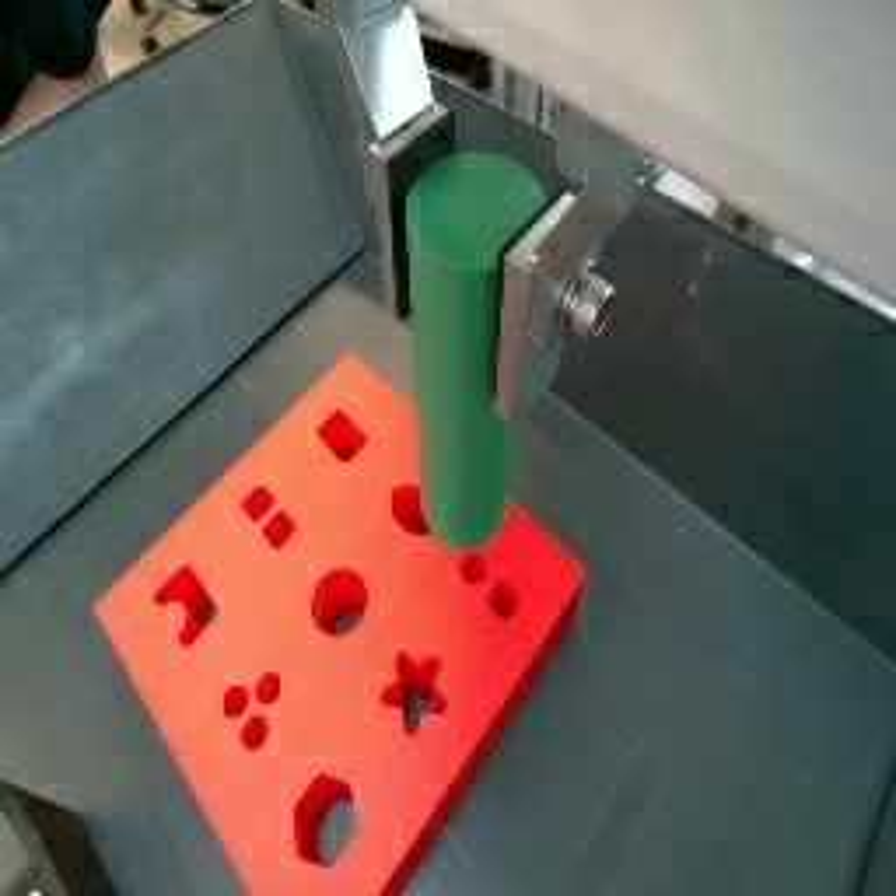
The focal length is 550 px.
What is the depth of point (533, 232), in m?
0.111
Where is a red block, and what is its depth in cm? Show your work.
Position in the image: (302, 649)
Endpoints: (193, 508), (465, 780)
Size in the image = √((465 - 193)² + (780 - 508)²) = 385 px
True size ≈ 23.1 cm
Depth = focal length · true size / size in the image = 550 · 23.1 / 385 = 33.0 cm
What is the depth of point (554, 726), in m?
0.353
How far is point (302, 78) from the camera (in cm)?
55.6
